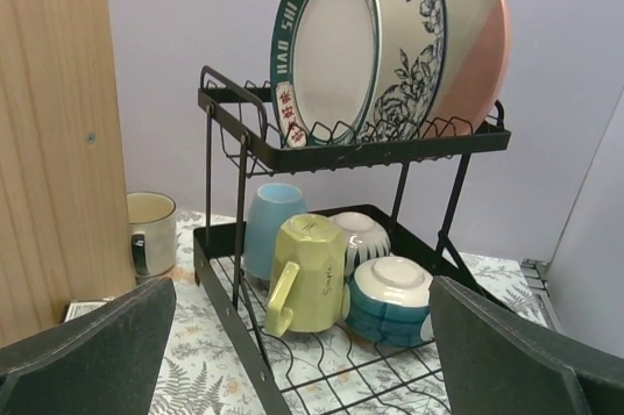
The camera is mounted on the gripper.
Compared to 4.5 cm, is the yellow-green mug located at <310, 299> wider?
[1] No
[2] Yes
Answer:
2
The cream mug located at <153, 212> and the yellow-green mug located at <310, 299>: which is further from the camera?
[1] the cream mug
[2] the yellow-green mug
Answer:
1
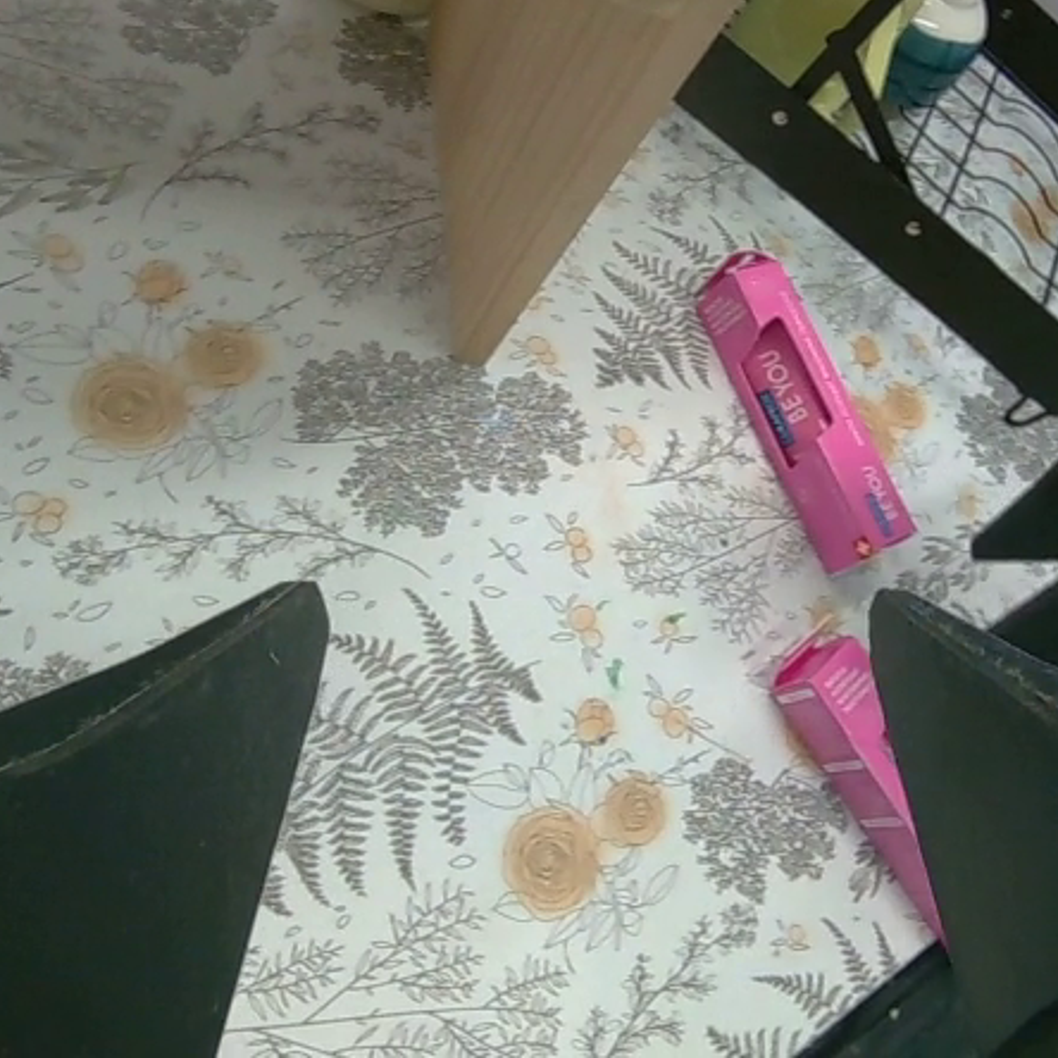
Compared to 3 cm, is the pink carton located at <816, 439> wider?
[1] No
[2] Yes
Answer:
2
